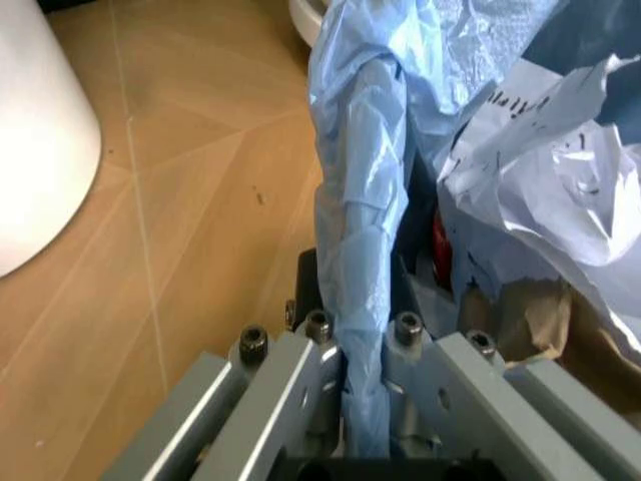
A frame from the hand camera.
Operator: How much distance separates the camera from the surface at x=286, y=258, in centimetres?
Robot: 50.1
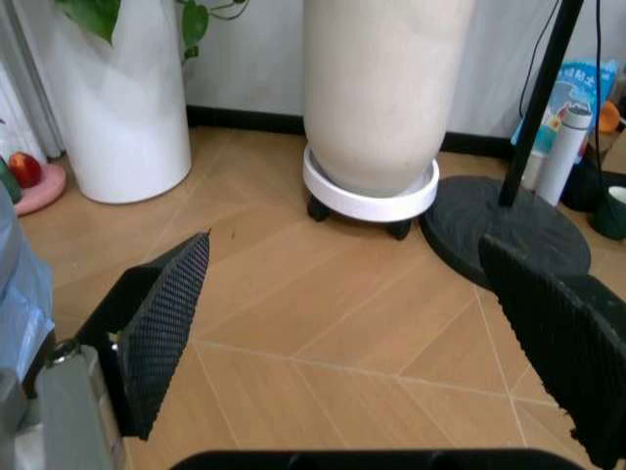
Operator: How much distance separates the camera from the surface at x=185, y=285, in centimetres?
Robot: 9.9
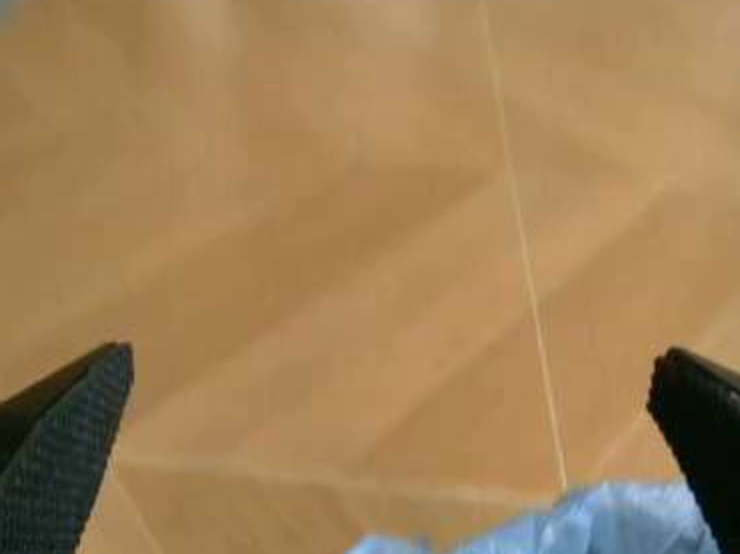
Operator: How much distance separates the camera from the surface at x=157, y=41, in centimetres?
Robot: 102.1
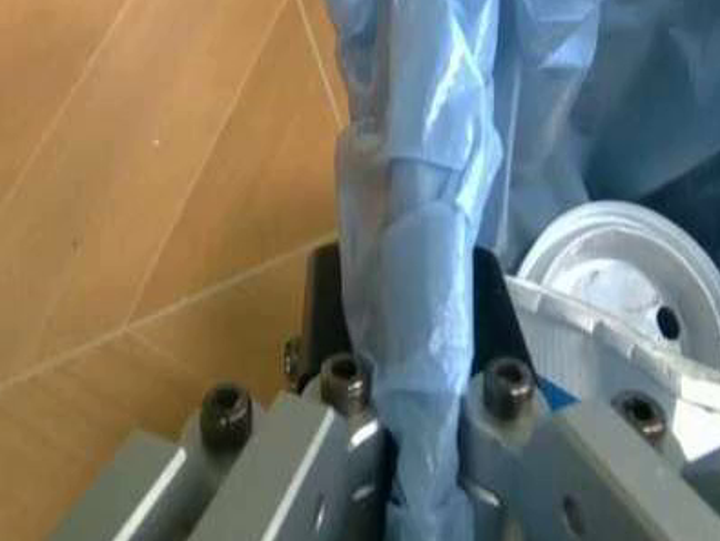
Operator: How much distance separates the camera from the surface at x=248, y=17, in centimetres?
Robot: 53.5
